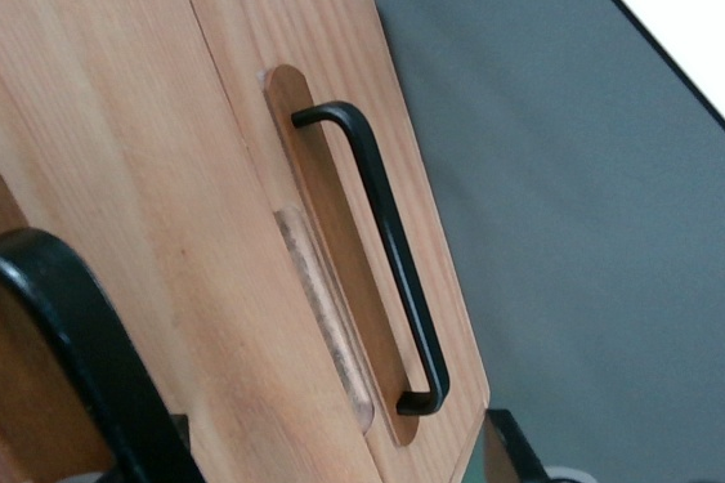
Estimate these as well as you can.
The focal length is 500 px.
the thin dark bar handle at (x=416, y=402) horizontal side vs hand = Right.
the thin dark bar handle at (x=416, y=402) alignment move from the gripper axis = 3.7 cm to the right, 4.5 cm down.
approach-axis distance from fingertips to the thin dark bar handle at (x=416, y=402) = 10.8 cm.
